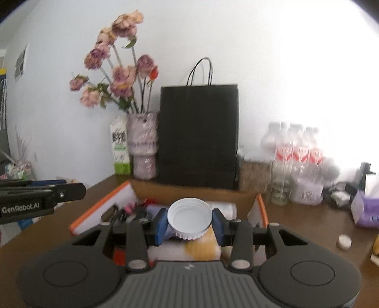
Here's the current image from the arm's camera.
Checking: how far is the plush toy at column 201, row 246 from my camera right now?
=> About 24.8 cm.
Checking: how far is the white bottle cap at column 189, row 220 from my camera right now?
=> About 13.5 cm.
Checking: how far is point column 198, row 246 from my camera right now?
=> About 24.8 cm.
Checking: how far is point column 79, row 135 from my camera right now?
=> About 84.3 cm.
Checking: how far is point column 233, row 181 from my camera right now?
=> About 53.6 cm.
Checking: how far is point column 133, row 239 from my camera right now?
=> About 7.4 cm.
